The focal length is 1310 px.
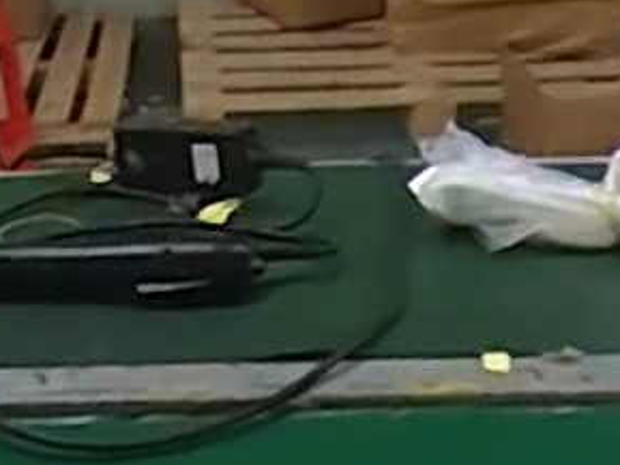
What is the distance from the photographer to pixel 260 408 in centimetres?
75.9

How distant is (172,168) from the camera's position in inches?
39.58

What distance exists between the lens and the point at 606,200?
93.7 centimetres

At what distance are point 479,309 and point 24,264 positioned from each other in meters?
0.313

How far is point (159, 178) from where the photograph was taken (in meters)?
1.011

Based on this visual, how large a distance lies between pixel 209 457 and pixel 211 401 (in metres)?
0.039

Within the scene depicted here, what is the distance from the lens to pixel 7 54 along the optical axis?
2.845m

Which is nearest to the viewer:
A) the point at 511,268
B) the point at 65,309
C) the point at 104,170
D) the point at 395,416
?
the point at 395,416

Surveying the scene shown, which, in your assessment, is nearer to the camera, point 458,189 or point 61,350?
point 61,350

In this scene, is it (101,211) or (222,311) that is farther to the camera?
(101,211)

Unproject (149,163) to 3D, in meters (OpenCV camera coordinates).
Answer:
(-0.125, -0.053, 1.016)

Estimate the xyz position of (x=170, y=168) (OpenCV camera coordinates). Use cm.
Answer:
(-10.7, -4.9, 100.6)

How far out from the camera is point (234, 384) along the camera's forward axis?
775 millimetres

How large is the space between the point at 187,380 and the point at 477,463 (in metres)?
0.177

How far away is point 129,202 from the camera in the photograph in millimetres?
993

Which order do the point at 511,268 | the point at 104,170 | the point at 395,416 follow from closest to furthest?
the point at 395,416 < the point at 511,268 < the point at 104,170

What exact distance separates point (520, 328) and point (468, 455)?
20.9 cm

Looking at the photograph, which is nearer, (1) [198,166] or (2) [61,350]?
(2) [61,350]

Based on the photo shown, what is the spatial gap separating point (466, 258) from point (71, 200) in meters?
0.304

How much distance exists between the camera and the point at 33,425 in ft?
2.468

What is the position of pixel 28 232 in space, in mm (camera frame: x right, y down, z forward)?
(-207, 0, 958)

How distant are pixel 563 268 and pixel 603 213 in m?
0.048

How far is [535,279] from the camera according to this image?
0.931 meters
